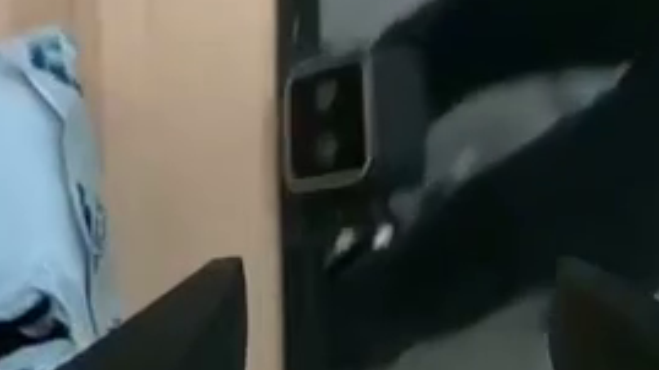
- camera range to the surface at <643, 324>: 0.083 m.
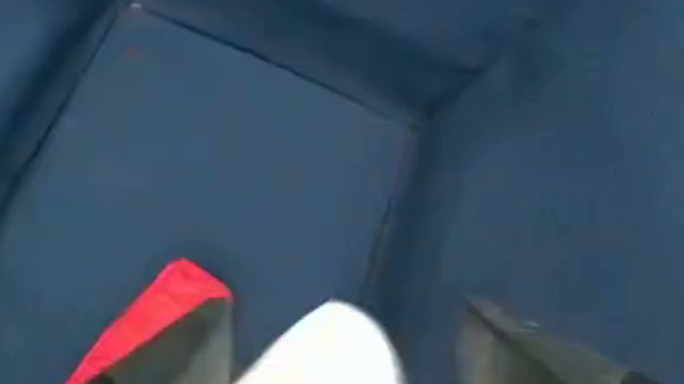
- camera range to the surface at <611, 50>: 0.219 m.
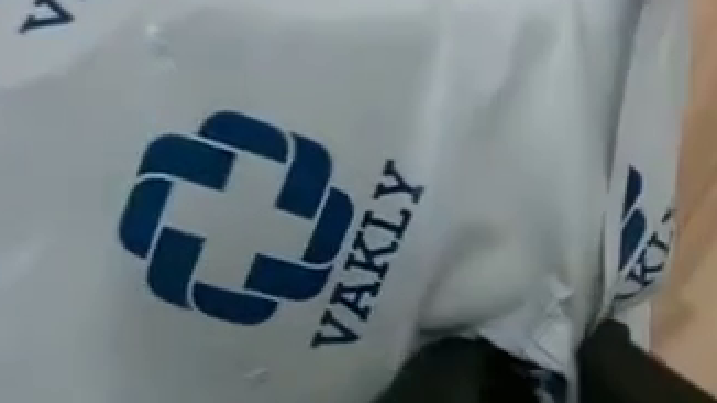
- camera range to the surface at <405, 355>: 0.094 m.
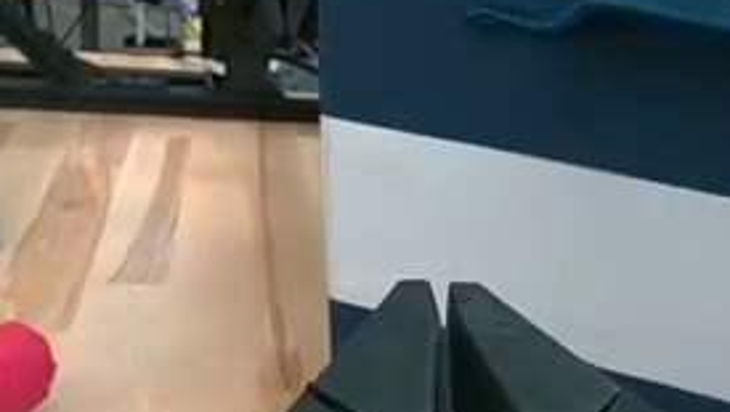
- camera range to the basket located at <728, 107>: 0.222 m.
